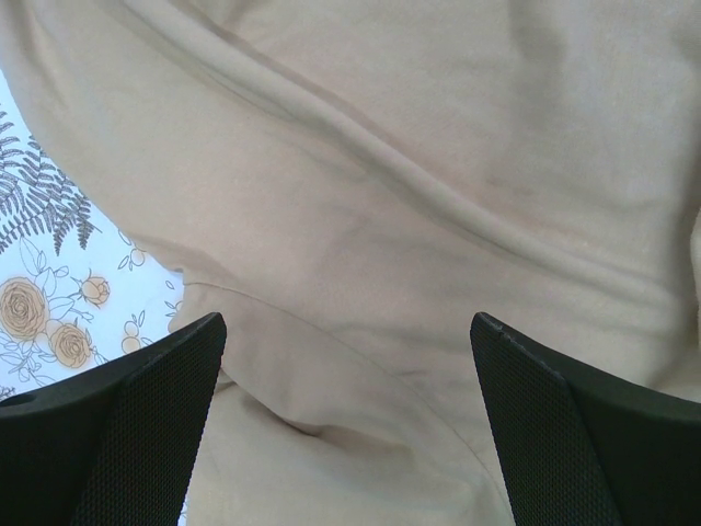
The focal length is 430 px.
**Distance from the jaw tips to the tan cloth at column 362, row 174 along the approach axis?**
8.7 cm

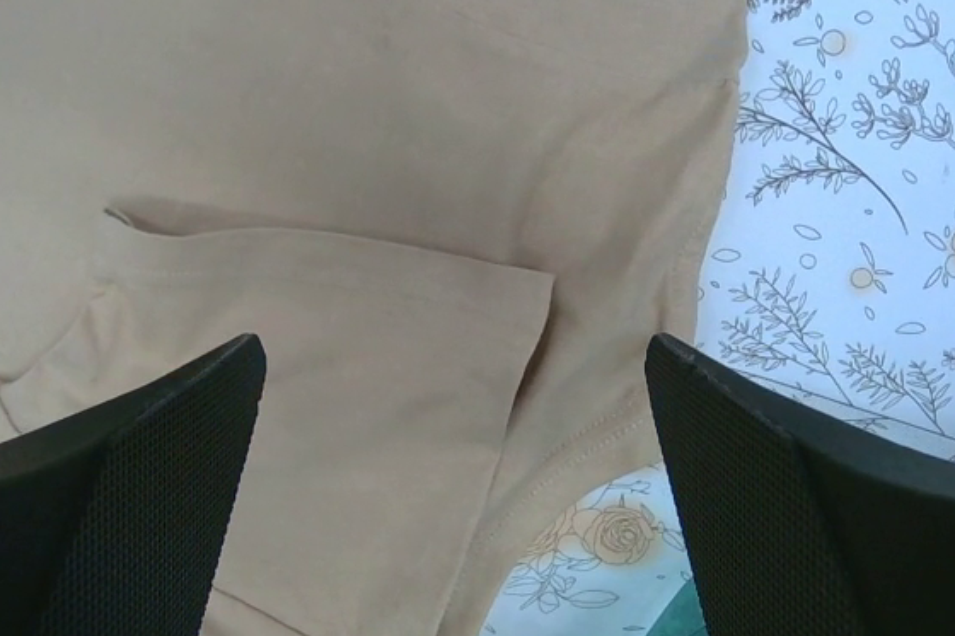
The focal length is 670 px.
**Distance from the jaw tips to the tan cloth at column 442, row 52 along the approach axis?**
13.5 cm

